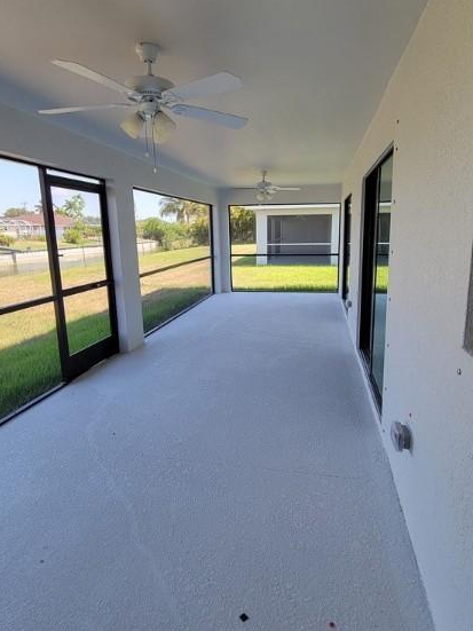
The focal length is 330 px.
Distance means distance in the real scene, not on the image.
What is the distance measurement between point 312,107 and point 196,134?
48.9 inches

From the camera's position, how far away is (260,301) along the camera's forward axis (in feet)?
22.7

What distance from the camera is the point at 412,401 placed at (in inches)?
65.7

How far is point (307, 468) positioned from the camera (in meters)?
2.22

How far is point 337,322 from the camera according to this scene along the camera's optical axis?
211 inches

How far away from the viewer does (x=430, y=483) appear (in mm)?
1419

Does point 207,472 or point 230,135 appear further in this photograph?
point 230,135

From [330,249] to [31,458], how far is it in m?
9.95

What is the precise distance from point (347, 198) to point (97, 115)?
4508 millimetres

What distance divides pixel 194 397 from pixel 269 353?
1.32 meters

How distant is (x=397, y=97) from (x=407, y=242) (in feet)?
3.23

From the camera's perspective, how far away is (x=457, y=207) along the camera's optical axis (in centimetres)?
113

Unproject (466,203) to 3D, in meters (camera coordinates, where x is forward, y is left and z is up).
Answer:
(1.06, -0.78, 0.38)

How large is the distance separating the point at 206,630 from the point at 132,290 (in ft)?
12.0

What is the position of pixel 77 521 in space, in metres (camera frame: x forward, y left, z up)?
(1.93, 0.85, -1.10)

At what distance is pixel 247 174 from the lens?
5790 mm

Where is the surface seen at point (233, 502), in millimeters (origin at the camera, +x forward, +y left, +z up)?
(1991, 10, -1056)

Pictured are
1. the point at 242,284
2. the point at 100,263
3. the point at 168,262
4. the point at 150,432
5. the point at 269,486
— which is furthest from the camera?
the point at 242,284

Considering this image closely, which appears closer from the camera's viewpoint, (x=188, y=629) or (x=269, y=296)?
(x=188, y=629)

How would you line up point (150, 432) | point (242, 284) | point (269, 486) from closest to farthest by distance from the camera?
point (269, 486) < point (150, 432) < point (242, 284)

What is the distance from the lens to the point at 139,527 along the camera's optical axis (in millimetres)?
1871

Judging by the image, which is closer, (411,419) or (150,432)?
(411,419)

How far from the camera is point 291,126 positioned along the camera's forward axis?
3118mm
